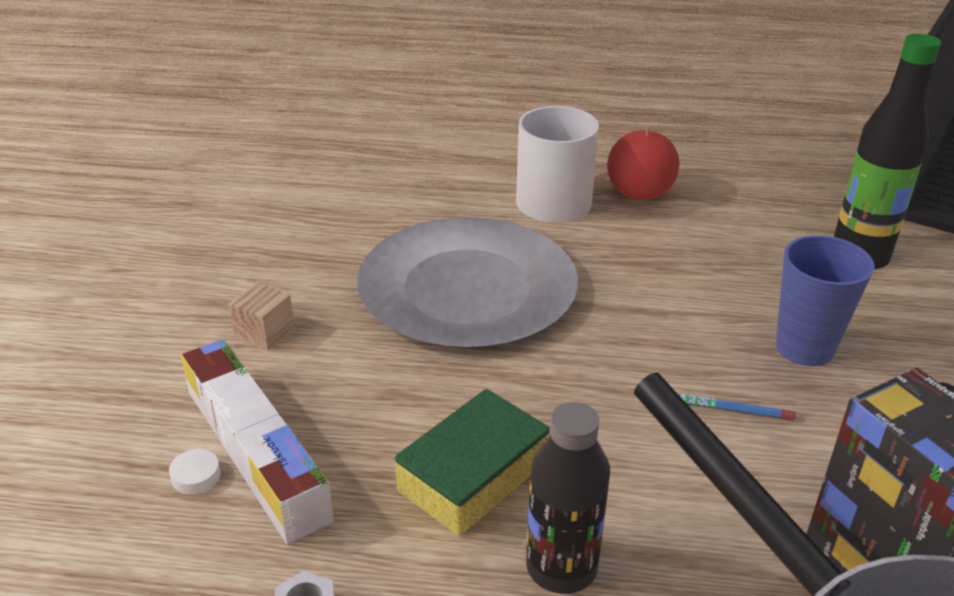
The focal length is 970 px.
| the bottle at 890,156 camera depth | 912 mm |
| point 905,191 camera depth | 936 mm |
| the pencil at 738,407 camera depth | 815 mm |
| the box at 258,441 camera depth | 727 mm |
